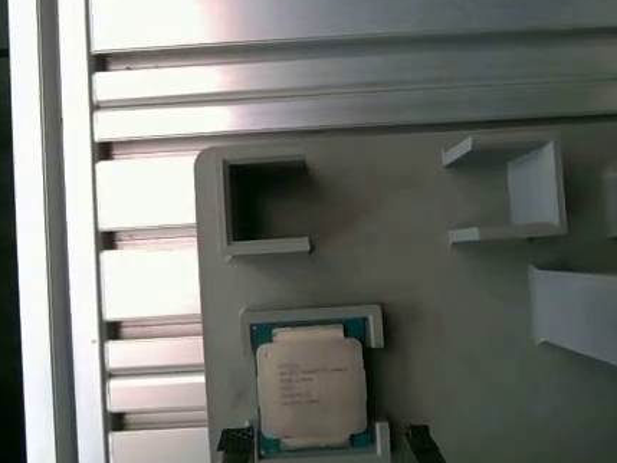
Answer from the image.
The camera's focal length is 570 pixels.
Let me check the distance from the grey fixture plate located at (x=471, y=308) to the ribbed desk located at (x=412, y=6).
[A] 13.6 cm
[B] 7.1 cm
[A] 13.6 cm
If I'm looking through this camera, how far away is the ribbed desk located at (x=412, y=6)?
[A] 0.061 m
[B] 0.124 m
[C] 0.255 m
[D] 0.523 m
[C] 0.255 m
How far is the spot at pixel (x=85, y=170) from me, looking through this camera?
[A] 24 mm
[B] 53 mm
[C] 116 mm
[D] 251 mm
[D] 251 mm
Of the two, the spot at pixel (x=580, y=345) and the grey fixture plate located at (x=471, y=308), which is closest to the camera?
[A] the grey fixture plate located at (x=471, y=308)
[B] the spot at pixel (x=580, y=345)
[B] the spot at pixel (x=580, y=345)
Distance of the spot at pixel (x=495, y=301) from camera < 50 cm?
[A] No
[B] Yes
[B] Yes
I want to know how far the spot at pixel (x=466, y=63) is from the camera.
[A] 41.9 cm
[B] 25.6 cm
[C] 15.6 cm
[B] 25.6 cm
